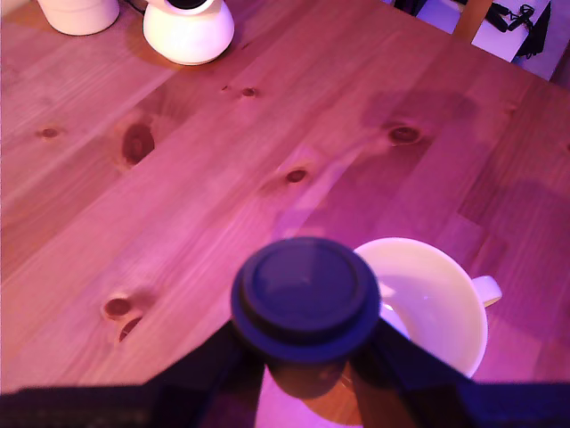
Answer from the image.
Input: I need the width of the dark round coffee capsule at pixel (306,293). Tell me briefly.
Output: Around 0.03 metres across.
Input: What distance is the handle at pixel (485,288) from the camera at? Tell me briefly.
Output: Somewhere near 0.22 metres.
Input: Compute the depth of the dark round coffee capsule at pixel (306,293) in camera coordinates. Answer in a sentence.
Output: It's roughly 0.08 metres from the lens.
